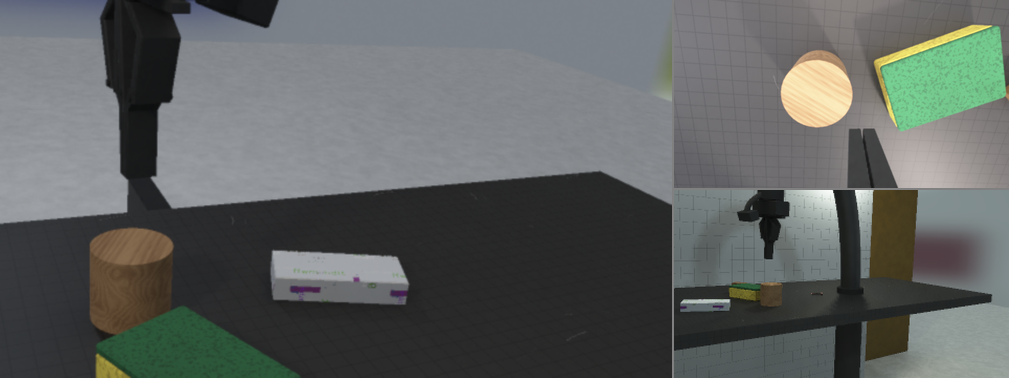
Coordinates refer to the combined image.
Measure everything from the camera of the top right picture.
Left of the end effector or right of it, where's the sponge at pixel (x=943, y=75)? My answer: right.
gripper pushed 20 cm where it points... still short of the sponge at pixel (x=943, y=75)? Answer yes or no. no
